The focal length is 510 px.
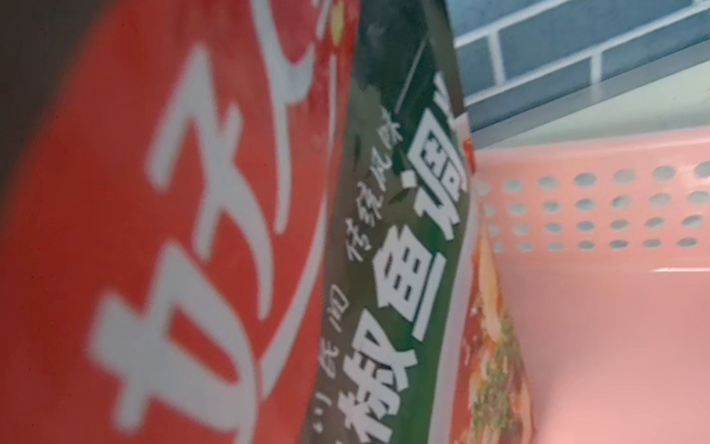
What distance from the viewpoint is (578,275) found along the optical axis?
10.08 inches

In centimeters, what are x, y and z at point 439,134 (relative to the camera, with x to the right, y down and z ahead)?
(1.9, -1.7, 11.5)

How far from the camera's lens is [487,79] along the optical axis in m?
0.34

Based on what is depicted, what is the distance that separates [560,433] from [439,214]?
15.6 centimetres

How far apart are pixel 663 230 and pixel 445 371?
15.8 centimetres

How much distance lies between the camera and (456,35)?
1.029ft

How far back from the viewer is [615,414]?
21.2 centimetres

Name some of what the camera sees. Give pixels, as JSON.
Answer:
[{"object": "dark green packet", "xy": [386, 350]}]

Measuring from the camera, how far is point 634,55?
0.34m

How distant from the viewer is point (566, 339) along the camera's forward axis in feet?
0.79

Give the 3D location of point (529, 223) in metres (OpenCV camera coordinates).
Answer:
(0.084, 0.001, 0.237)

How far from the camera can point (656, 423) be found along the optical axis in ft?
0.67

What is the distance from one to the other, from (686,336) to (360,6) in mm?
218

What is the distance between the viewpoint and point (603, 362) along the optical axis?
227 millimetres

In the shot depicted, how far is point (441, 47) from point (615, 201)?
0.14 meters
